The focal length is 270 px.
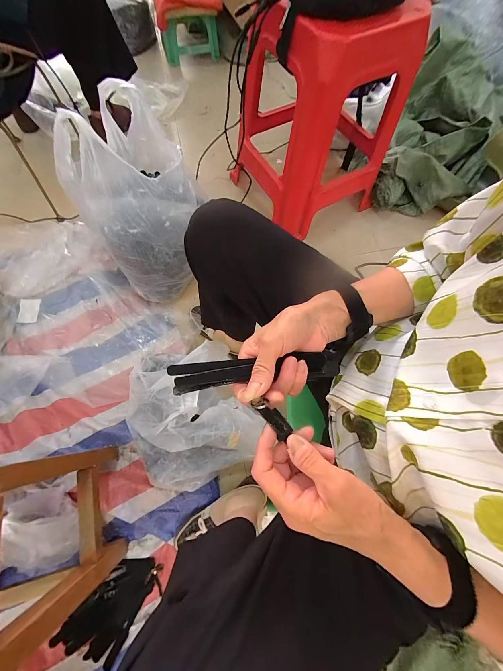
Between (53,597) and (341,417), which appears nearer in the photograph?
(341,417)

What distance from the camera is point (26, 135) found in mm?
1017

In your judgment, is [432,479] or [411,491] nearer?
[432,479]

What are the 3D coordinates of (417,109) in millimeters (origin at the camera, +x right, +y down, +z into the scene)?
(656, -902, 1032)

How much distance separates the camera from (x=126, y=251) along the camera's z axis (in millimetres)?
626

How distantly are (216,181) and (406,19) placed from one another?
2.116 ft

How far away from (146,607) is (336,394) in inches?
25.05

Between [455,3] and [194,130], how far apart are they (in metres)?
1.26

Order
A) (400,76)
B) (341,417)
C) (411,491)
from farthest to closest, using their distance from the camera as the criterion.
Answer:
(400,76) > (341,417) > (411,491)

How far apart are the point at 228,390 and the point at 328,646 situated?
0.44 meters

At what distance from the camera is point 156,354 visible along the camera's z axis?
740 millimetres

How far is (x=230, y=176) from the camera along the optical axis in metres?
0.98

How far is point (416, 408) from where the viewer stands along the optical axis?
0.804 ft

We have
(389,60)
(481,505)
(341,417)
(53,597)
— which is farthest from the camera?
(389,60)

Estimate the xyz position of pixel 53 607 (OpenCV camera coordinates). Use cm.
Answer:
(-26.8, 36.5, 37.3)

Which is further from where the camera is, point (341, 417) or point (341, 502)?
point (341, 417)

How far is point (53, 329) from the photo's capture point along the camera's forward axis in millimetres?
755

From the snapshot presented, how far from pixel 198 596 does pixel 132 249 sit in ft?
2.05

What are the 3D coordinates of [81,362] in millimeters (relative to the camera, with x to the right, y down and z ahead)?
(-456, 68, 718)

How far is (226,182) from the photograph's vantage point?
1.00 metres

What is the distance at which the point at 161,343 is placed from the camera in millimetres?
760

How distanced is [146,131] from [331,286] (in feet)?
1.78

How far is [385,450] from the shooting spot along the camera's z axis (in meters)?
0.27
